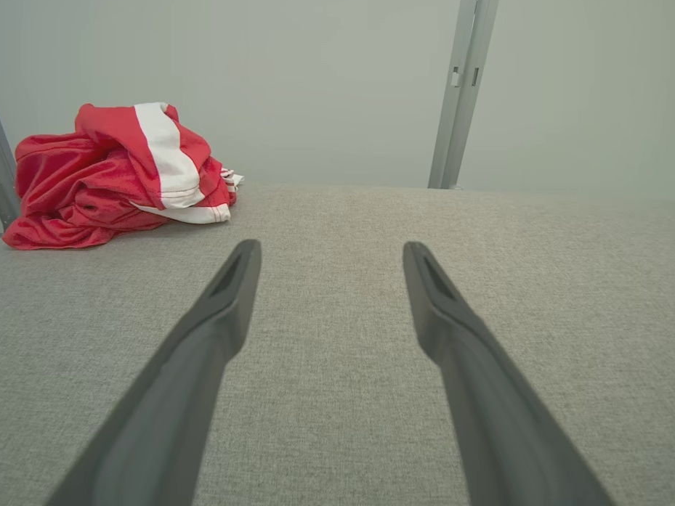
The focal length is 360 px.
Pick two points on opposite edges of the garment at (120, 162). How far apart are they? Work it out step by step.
True size ≈ 13.0 cm
Edge pixels: (119, 106), (123, 232)
Size in the image = √((123 − 119)² + (232 − 106)²) = 126 px
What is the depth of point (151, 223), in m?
0.365
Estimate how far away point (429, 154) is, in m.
0.790
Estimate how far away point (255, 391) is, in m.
0.218
